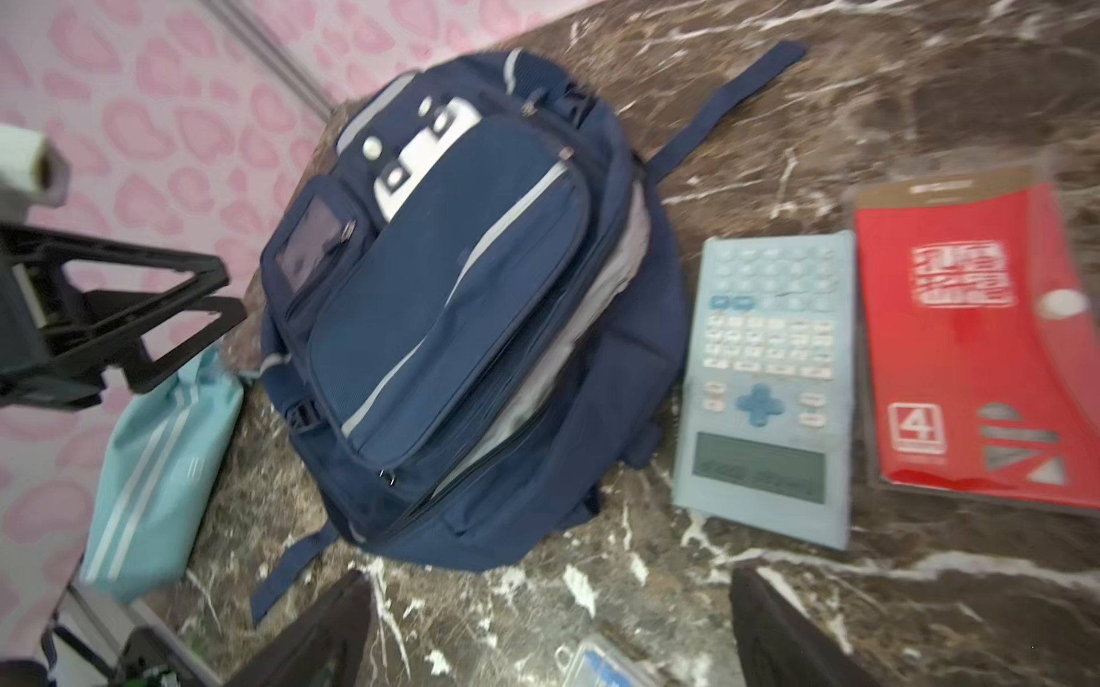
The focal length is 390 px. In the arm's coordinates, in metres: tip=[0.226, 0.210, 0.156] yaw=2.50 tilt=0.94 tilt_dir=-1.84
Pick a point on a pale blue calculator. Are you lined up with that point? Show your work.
Pale blue calculator: at (765, 409)
Going straight down, the gripper lands at: (664, 532)
Gap right in the image ≈ 0.063 m
Gap up in the image ≈ 0.058 m
Image right, in the arm's axes = (cos(yaw), sin(yaw)) = (cos(2.50), sin(2.50)) = (-0.801, 0.598)
Image up, in the arm's axes = (-sin(yaw), cos(yaw)) = (-0.598, -0.801)
Move = gap right × image right + gap up × image up = 0.063 × (-0.801, 0.598) + 0.058 × (-0.598, -0.801) = (-0.085, -0.009) m
New position = tip + move = (0.226, 0.210) + (-0.085, -0.009) = (0.141, 0.201) m
Distance to move = √((-0.085)² + (-0.009)²) = 0.085 m
Lined up (within 0.02 m)? 0.085 ≥ 0.02, so no
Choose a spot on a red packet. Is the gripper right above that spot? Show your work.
Red packet: at (983, 349)
Going straight down, the gripper lands at: (664, 532)
Gap right in the image ≈ 0.160 m
Gap up in the image ≈ 0.077 m
Image right, in the arm's axes = (cos(yaw), sin(yaw)) = (cos(2.50), sin(2.50)) = (-0.801, 0.598)
Image up, in the arm's axes = (-sin(yaw), cos(yaw)) = (-0.598, -0.801)
Move = gap right × image right + gap up × image up = 0.160 × (-0.801, 0.598) + 0.077 × (-0.598, -0.801) = (-0.174, 0.034) m
New position = tip + move = (0.226, 0.210) + (-0.174, 0.034) = (0.052, 0.244) m
Distance to move = √((-0.174)² + 0.034²) = 0.177 m
Lined up (within 0.02 m)? 0.177 ≥ 0.02, so no
